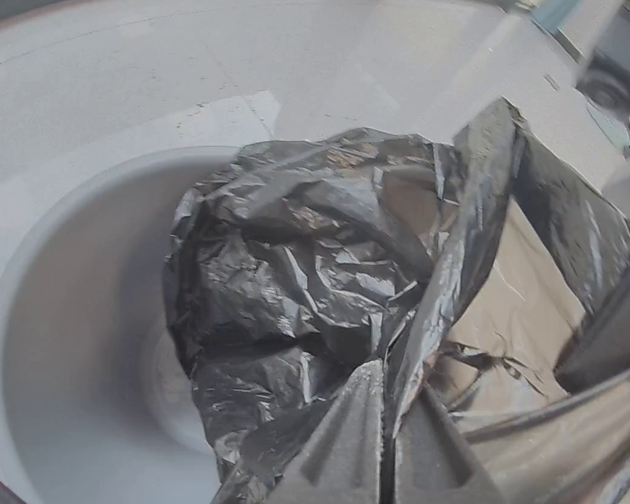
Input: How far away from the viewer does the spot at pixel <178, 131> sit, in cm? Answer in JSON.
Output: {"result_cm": 42.6}
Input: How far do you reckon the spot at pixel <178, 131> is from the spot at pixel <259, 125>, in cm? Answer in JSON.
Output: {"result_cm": 12.3}
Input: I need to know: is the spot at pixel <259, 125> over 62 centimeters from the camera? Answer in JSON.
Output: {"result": false}
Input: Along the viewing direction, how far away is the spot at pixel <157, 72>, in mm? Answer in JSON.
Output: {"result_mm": 447}
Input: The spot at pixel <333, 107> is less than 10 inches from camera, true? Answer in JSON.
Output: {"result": false}
